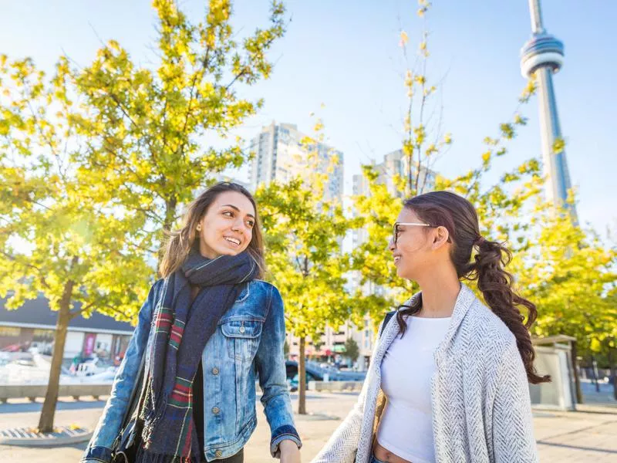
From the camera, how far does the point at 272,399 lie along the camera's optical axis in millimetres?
2041

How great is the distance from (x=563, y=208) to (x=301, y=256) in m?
11.2

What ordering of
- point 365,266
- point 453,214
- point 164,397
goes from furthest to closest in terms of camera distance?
point 365,266 → point 453,214 → point 164,397

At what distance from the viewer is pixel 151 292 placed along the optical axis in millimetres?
2408

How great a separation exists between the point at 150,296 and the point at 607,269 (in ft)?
61.8

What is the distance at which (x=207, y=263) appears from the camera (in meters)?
2.23

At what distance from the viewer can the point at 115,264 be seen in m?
7.71

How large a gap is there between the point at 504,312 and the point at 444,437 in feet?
2.30

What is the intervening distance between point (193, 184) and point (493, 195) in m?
7.36

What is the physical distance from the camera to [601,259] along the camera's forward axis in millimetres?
15750

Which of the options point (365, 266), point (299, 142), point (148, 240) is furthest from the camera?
point (299, 142)

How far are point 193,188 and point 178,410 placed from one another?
658 cm

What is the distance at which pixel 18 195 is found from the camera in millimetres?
7910

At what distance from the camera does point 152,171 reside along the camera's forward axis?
25.6 feet

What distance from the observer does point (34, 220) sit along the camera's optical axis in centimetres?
736

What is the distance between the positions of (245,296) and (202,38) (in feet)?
24.5

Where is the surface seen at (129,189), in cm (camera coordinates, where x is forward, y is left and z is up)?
(774, 317, 74)

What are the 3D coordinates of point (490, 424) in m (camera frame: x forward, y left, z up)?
(1.76, -0.73, -0.78)

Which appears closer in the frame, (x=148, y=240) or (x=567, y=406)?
(x=148, y=240)

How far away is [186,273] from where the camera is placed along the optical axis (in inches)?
88.4

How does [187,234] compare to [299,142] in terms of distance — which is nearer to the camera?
[187,234]

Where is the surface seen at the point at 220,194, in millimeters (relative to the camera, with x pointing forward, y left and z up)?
(2529, 510, 212)

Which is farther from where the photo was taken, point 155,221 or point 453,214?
point 155,221
